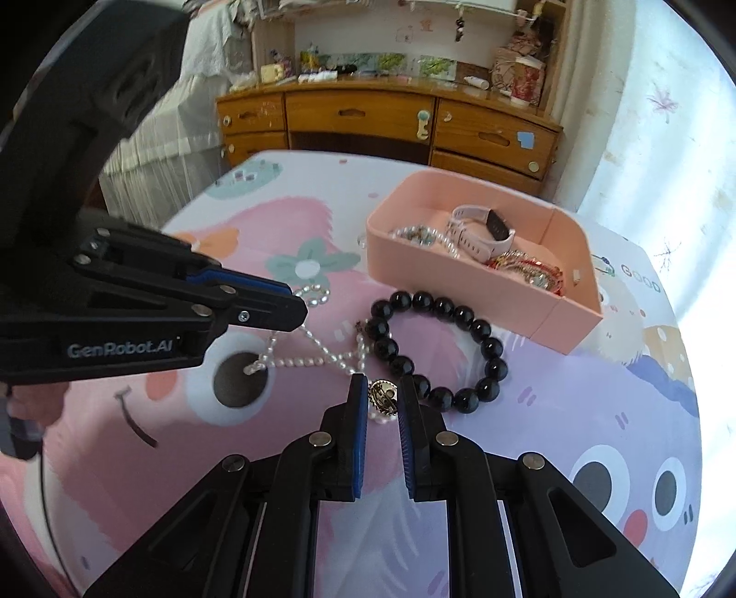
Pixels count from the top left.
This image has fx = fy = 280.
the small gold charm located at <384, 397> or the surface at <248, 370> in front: small gold charm located at <384, 397>
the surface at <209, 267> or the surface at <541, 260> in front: surface at <209, 267>
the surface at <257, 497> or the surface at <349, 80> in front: surface at <257, 497>
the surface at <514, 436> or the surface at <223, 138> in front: surface at <514, 436>
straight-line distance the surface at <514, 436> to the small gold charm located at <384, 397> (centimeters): 9
